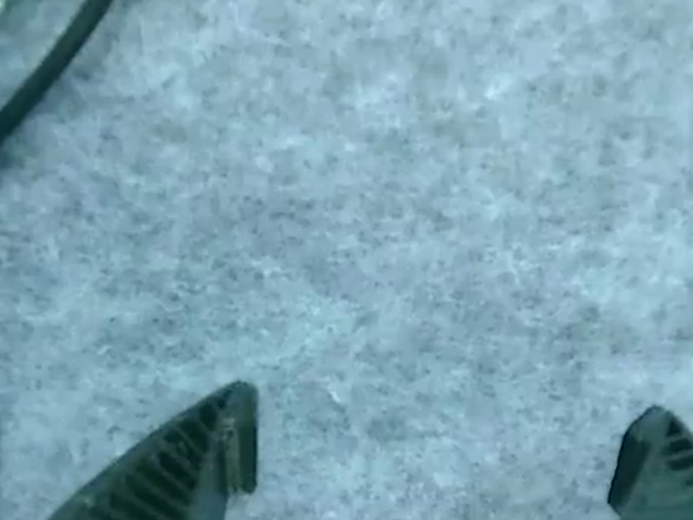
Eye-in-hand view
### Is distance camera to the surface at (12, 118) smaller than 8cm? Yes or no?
No.

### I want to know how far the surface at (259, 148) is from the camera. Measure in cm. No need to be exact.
12cm.

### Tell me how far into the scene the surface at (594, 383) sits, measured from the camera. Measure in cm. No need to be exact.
13cm.

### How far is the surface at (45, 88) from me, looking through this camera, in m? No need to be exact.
0.11m.

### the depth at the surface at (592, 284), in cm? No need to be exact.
13cm.

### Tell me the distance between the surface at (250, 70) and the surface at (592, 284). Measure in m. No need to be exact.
0.07m.

